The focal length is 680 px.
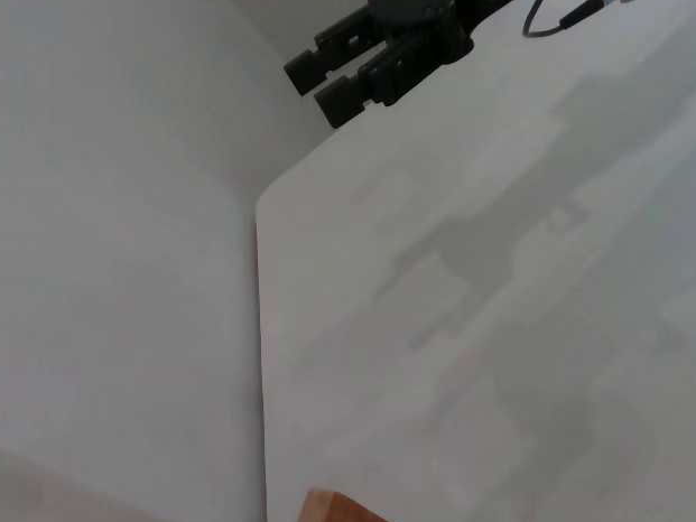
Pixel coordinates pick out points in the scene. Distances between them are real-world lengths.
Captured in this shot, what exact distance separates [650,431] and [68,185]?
15.34 inches

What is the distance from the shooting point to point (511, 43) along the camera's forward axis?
0.555 m

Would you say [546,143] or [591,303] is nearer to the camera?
[591,303]

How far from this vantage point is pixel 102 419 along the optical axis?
38.9cm

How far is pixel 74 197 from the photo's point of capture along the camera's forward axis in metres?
0.472

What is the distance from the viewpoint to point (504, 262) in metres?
0.426

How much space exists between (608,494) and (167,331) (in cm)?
30.2

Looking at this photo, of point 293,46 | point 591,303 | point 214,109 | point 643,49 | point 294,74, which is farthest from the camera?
point 293,46

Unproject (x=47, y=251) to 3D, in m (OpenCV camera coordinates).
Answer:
(-0.185, -0.006, 0.423)

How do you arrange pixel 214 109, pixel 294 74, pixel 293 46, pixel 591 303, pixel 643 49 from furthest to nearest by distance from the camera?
pixel 293 46 > pixel 214 109 > pixel 643 49 > pixel 591 303 > pixel 294 74

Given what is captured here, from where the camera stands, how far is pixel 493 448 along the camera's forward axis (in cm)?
35.8

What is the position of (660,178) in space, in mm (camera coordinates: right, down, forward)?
(171, -45, 379)

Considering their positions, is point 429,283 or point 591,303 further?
point 429,283

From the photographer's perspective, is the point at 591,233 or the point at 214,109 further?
the point at 214,109

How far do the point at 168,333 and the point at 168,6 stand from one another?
48.9 cm

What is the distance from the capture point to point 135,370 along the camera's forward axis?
1.418 ft

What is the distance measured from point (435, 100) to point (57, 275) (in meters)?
0.341

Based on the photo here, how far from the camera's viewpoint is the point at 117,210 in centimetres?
50.7

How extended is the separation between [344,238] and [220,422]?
183 millimetres

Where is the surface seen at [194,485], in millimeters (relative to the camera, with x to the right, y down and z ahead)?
(-94, 138, 420)

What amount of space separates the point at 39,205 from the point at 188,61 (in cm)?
38.5

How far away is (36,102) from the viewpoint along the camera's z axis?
0.495 m

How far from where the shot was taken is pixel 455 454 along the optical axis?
37.2 centimetres
